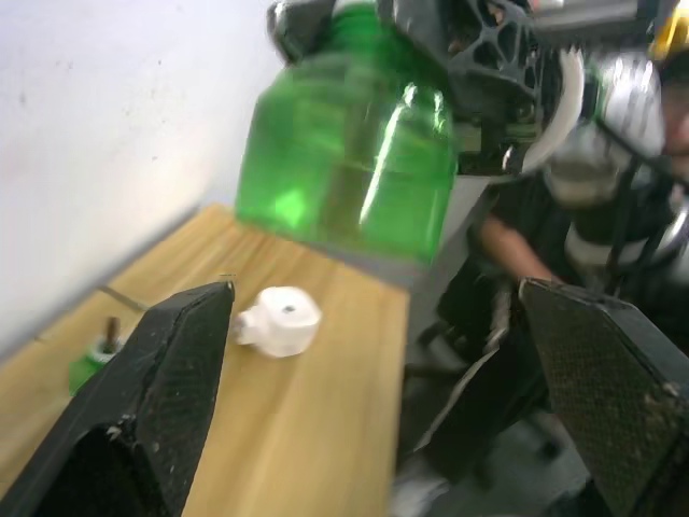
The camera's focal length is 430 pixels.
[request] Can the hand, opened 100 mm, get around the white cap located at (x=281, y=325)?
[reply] Yes
